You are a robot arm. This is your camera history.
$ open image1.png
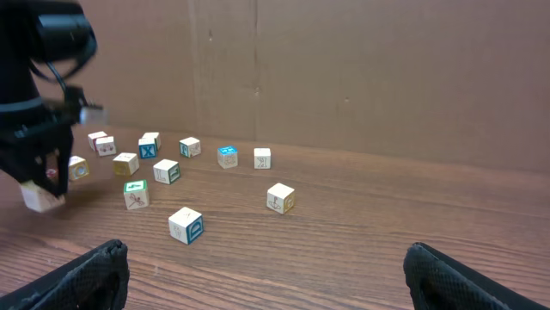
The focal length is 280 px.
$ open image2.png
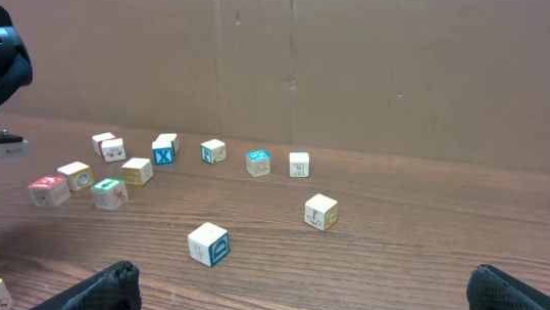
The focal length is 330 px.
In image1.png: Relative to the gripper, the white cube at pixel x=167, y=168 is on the left.
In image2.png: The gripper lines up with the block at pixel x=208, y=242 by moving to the left.
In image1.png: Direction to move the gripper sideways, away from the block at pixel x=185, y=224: right.
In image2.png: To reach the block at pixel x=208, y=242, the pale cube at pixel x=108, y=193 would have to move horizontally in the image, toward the right.
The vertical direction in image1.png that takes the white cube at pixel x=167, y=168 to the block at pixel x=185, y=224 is down.
